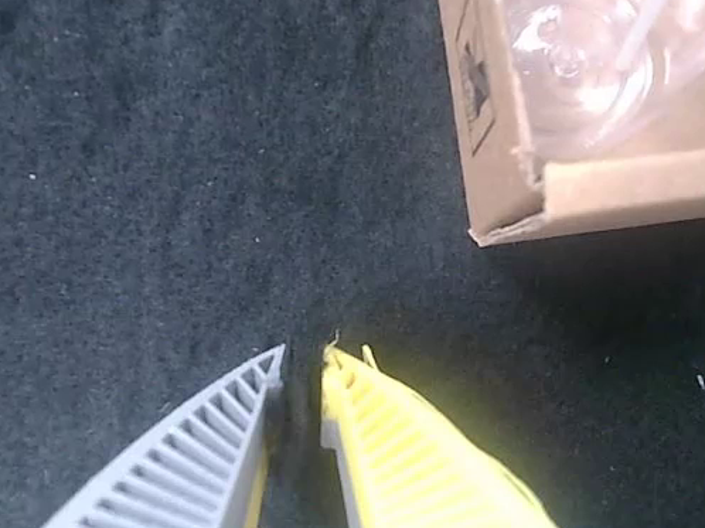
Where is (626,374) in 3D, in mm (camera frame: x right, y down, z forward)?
(58, 23, 136)

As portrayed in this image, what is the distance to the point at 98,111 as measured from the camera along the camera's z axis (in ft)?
0.468

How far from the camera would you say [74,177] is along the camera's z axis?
0.464ft

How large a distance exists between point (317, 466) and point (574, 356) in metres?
0.059

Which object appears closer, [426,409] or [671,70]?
[426,409]

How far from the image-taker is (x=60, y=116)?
0.468ft

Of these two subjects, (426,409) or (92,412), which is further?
(92,412)

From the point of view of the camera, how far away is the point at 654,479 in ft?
0.441

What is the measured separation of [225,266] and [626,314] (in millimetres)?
86

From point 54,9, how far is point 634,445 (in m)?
0.157

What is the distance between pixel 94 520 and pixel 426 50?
111mm

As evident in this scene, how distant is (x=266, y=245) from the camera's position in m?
0.139

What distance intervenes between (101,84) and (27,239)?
0.037m

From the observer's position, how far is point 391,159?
141 millimetres

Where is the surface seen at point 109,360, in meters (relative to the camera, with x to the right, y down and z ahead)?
(-0.052, 0.020, 0.138)

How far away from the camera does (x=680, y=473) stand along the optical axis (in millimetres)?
134

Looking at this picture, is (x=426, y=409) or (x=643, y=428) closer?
(x=426, y=409)

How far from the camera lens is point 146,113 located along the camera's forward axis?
14.2 cm

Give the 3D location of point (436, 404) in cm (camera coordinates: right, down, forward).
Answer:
(1.8, 3.0, 13.6)

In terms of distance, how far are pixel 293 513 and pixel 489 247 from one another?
2.72 inches

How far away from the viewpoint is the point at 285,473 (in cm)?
13.3
